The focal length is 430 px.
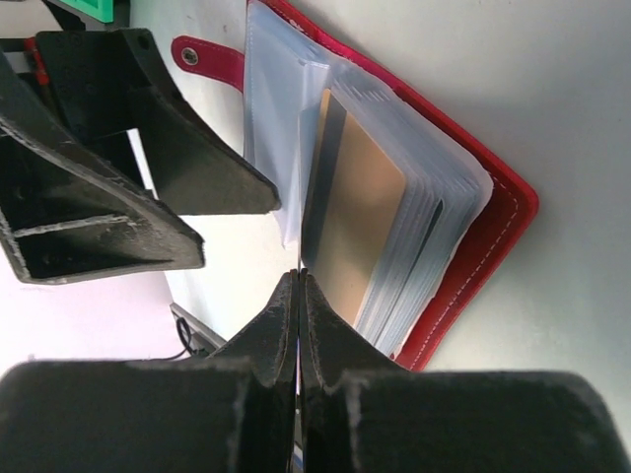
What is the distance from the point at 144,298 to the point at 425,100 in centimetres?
78.8

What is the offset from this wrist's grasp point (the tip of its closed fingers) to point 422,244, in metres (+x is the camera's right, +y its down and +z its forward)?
(0.037, -0.015, -0.026)

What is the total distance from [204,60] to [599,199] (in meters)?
0.204

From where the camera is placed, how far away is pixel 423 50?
125 mm

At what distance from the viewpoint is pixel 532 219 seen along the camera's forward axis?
0.108m

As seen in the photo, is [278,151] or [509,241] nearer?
[509,241]

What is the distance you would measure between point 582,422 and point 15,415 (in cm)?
4.1

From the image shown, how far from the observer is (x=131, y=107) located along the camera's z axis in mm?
219

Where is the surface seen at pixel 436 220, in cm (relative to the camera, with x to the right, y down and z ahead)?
(3.3, -0.4, 11.7)

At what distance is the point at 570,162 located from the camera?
0.324ft

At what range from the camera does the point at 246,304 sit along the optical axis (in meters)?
0.369

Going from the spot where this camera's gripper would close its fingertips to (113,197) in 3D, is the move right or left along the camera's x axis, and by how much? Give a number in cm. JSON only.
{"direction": "left", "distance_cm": 7.2}

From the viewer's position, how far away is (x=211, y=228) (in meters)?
0.393

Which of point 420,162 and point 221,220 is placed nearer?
point 420,162

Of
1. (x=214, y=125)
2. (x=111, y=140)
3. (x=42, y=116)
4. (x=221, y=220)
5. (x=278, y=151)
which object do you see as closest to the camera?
(x=42, y=116)

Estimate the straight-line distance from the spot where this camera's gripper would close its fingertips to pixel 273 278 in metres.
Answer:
0.144

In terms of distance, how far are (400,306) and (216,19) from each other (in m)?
0.198

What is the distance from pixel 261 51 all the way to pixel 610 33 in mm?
132

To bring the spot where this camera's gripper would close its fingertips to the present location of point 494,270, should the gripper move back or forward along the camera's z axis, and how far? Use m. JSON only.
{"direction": "back", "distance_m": 0.027}

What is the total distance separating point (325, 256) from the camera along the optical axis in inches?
7.03

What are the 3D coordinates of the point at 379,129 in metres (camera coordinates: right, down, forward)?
(0.018, -0.031, 0.125)

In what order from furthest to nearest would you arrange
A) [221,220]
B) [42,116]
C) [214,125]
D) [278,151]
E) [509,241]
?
1. [221,220]
2. [214,125]
3. [278,151]
4. [42,116]
5. [509,241]

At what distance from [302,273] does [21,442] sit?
0.114 metres

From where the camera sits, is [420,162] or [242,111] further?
[242,111]

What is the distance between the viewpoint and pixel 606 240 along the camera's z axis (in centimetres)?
9.7

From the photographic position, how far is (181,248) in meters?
0.162

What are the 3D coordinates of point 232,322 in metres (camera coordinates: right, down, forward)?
(-0.086, 0.088, 0.433)
